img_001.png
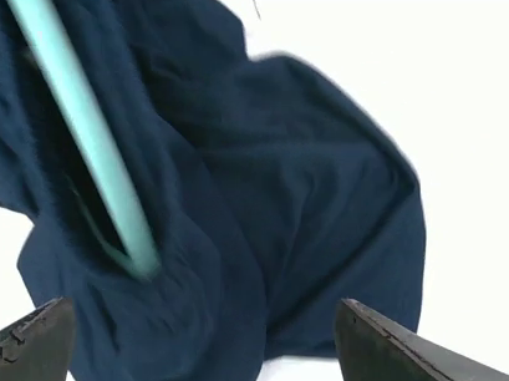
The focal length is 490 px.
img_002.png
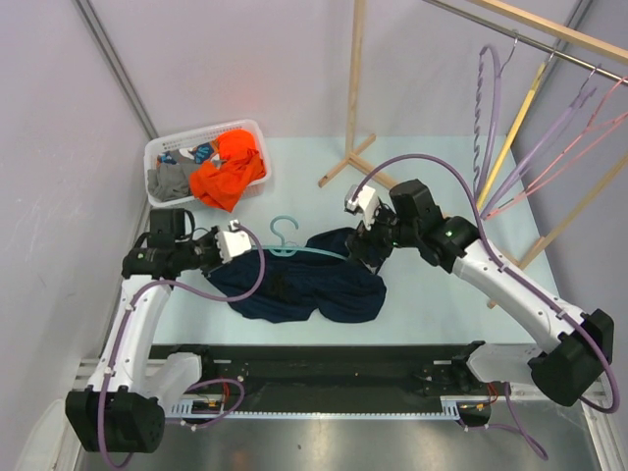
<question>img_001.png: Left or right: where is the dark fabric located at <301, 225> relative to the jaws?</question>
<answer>right</answer>
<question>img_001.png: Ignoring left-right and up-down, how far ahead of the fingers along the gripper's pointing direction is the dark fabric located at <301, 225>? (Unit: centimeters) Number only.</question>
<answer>13.8</answer>
